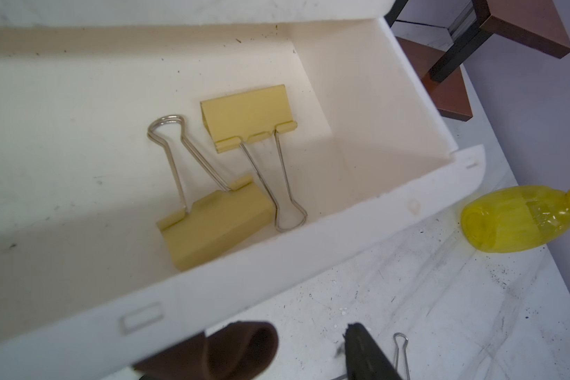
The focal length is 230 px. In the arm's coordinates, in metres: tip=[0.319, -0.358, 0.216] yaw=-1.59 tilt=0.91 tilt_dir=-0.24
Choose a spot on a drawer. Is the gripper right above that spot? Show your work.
Drawer: at (86, 86)
Spot straight below the gripper: (251, 320)
Gap right in the picture: about -0.109 m
Gap up in the picture: about 0.105 m
Picture right, in the arm's axes = (cos(yaw), sin(yaw)) = (cos(-1.59), sin(-1.59)) = (-0.019, -1.000)
Picture up, in the arm's axes = (-sin(yaw), cos(yaw)) = (1.000, -0.019)
Move = gap right * picture right + gap up * picture up = -0.109 * (-0.019, -1.000) + 0.105 * (1.000, -0.019) = (0.107, 0.107) m
Goal = tip + move = (0.319, -0.358) + (0.107, 0.107) = (0.426, -0.251) m
Distance to move = sqrt(0.107^2 + 0.107^2) = 0.151 m
Lined up (within 0.02 m)? 0.151 >= 0.02, so no
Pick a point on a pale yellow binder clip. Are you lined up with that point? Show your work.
Pale yellow binder clip: at (242, 118)
Spot straight below the gripper: (251, 320)
Gap right in the picture: about -0.032 m
Gap up in the picture: about 0.103 m
Picture right, in the arm's axes = (cos(yaw), sin(yaw)) = (cos(-1.59), sin(-1.59)) = (-0.019, -1.000)
Picture up, in the arm's axes = (-sin(yaw), cos(yaw)) = (1.000, -0.019)
Move = gap right * picture right + gap up * picture up = -0.032 * (-0.019, -1.000) + 0.103 * (1.000, -0.019) = (0.104, 0.030) m
Goal = tip + move = (0.319, -0.358) + (0.104, 0.030) = (0.423, -0.328) m
Distance to move = sqrt(0.104^2 + 0.030^2) = 0.108 m
Lined up (within 0.02 m)? 0.108 >= 0.02, so no
